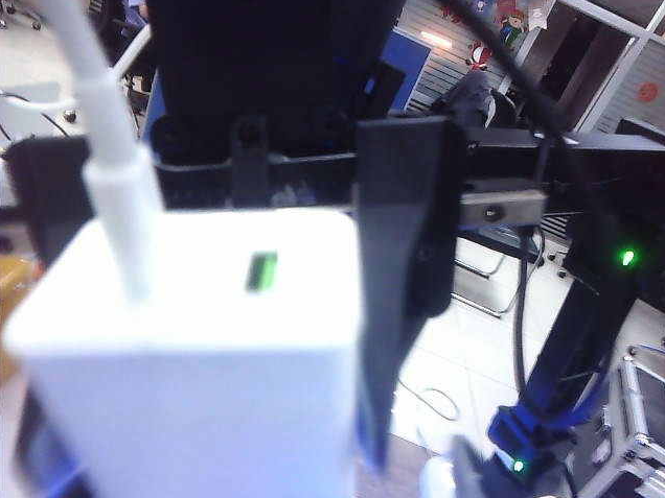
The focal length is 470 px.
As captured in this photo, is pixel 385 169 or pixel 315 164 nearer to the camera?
pixel 385 169

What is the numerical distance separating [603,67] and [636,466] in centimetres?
255.7

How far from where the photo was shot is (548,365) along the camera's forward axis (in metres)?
0.388

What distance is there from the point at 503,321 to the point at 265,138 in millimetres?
2431

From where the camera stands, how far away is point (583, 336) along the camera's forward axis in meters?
0.351

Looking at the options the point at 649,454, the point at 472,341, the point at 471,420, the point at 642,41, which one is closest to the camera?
the point at 649,454

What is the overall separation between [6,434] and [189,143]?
429 mm

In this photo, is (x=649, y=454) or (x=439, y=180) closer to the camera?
(x=439, y=180)

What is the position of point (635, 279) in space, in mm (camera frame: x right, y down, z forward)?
(193, 19, 300)

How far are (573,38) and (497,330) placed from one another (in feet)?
6.291

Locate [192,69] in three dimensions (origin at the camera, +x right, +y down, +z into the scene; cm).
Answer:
(-3.7, -4.7, 12.6)

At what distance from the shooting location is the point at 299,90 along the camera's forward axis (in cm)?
13.3

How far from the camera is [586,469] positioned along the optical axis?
118.2 centimetres

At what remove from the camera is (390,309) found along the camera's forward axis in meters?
0.112

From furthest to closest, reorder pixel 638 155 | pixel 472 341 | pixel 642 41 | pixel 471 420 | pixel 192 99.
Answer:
1. pixel 642 41
2. pixel 472 341
3. pixel 471 420
4. pixel 638 155
5. pixel 192 99

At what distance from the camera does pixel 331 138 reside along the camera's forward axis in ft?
0.467

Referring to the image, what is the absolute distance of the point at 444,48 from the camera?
2741 mm

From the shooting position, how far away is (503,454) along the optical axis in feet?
1.508

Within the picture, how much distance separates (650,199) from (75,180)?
0.293 m

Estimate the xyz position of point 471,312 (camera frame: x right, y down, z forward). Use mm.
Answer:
(678, 313, 2313)

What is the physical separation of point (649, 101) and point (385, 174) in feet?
11.177

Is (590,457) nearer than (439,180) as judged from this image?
No

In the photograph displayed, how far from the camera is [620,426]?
1109 millimetres
